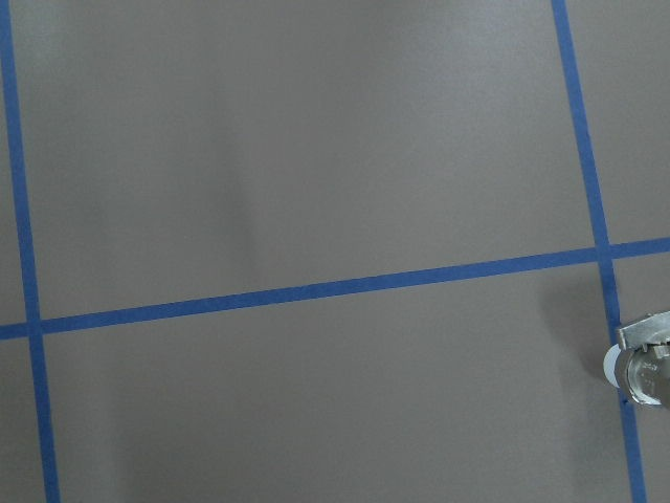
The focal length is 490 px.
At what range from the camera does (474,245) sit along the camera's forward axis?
0.340 metres

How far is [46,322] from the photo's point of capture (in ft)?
1.115

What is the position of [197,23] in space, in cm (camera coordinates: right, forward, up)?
(-9.9, 34.8, 16.5)

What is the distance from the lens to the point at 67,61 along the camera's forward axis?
1.142ft

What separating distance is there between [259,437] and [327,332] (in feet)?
0.282

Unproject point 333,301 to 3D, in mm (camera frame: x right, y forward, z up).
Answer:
(-1, 339, -33)

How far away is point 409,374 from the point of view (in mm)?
337

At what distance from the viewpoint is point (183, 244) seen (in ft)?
1.122

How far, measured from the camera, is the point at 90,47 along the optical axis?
1.143 ft

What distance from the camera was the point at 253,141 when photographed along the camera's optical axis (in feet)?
1.129

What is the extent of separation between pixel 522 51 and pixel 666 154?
0.407ft

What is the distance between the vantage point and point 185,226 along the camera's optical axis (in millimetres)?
342

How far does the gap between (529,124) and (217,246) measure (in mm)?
236

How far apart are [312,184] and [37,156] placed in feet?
0.648

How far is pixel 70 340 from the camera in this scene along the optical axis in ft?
1.115

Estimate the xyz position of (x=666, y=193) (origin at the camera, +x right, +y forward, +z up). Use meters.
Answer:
(0.232, 0.339, 0.042)

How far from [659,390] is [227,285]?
272 millimetres

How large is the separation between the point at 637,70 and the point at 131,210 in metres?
0.371
